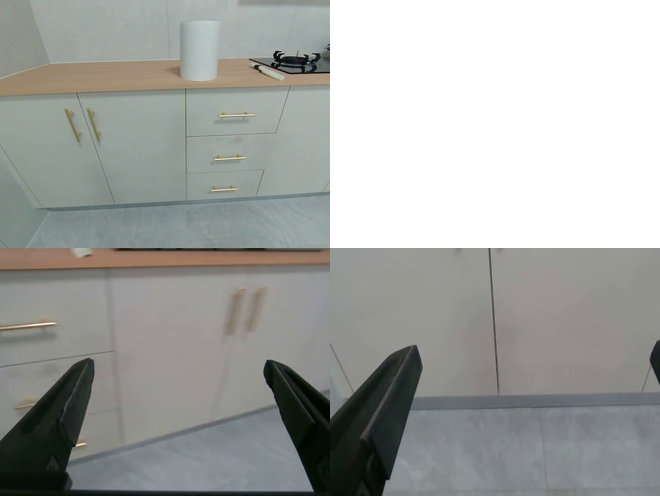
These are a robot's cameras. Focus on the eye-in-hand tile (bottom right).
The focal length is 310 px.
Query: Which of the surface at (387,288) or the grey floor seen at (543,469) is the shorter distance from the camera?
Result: the surface at (387,288)
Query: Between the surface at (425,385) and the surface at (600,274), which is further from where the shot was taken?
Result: the surface at (425,385)
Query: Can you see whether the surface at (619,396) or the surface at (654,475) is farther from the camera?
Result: the surface at (619,396)
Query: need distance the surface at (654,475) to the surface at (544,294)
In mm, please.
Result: 542 mm
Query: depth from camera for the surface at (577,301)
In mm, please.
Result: 662 mm
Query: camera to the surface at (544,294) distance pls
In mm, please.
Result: 654 mm
